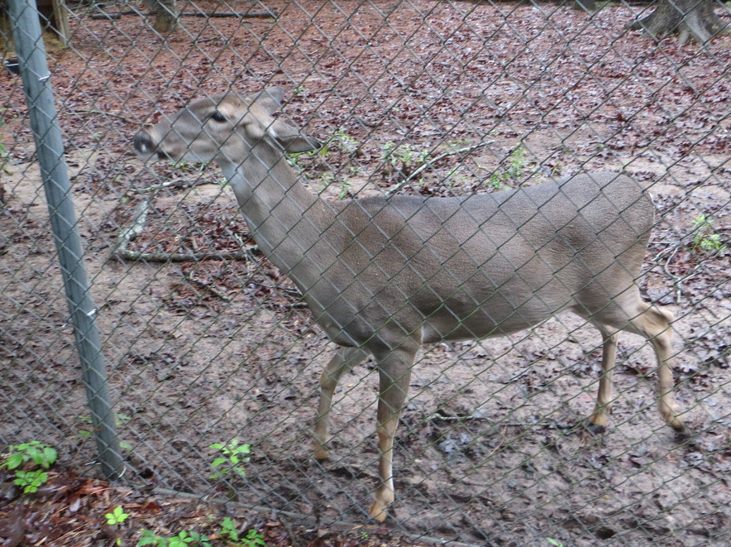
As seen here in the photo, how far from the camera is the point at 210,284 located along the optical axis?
5.51 m

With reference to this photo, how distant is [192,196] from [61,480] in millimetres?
3816

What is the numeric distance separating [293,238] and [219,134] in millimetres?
633

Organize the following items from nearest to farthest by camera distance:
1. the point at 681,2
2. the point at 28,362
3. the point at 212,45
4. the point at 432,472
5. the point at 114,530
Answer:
the point at 114,530, the point at 432,472, the point at 28,362, the point at 681,2, the point at 212,45

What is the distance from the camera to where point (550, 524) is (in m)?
3.46

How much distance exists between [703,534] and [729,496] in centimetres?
31

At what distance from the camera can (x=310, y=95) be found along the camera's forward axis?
31.2 feet

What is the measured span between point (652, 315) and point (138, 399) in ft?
9.96

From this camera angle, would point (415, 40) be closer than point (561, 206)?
No

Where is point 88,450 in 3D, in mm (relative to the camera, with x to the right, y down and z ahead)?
(-1418, 904, 3746)

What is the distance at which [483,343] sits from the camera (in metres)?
4.90

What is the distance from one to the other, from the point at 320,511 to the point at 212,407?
1.07 metres

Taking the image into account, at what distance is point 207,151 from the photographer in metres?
3.66

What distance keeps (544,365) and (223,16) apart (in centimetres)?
1303

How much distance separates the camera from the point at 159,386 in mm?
4377

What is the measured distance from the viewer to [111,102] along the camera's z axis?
9.49 meters

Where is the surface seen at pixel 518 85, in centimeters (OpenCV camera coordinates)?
(197, -243, 950)

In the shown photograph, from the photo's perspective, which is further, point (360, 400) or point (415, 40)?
point (415, 40)

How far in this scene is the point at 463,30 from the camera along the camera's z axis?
43.7 ft

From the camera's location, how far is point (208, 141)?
12.0ft

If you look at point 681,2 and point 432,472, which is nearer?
point 432,472

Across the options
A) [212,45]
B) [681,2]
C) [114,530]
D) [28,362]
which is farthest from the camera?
[212,45]

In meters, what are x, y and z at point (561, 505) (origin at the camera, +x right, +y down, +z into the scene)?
(0.95, 1.12, 3.57)
